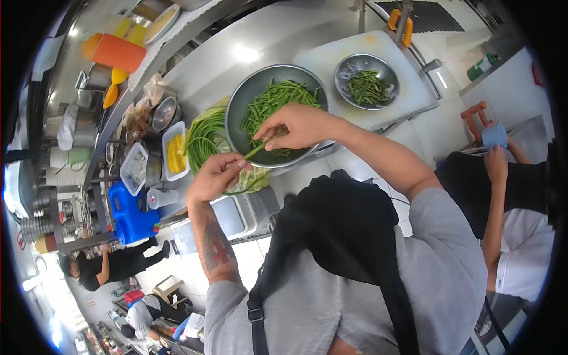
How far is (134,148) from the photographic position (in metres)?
0.595

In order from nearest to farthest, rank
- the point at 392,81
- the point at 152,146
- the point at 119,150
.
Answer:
the point at 392,81 → the point at 152,146 → the point at 119,150

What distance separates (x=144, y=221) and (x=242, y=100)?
2.397ft

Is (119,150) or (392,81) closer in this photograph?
(392,81)

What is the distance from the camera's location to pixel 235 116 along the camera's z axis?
53.9 cm

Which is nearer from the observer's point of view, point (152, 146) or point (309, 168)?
point (152, 146)

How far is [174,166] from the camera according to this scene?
65.3 cm

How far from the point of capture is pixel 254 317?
19.5cm

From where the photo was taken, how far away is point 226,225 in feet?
2.996

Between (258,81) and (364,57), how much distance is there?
0.342 meters

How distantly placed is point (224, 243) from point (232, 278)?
0.326 ft

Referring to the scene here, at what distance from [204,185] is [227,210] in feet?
2.086

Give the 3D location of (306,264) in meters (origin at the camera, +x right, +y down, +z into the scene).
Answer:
(0.035, 0.124, 0.257)

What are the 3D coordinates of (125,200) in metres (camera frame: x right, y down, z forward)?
(-0.765, 0.080, 0.626)

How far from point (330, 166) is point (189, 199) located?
46.29 inches

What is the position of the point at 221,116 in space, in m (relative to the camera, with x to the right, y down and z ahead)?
(-0.227, -0.246, 0.603)

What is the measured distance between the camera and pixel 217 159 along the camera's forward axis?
326mm

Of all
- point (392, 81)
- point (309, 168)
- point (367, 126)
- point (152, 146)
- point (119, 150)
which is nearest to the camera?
point (392, 81)

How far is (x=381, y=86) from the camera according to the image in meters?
0.426

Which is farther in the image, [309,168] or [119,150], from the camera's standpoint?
[309,168]

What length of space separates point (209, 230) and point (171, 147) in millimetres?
484

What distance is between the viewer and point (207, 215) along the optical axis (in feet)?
1.167

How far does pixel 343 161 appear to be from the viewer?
4.560ft
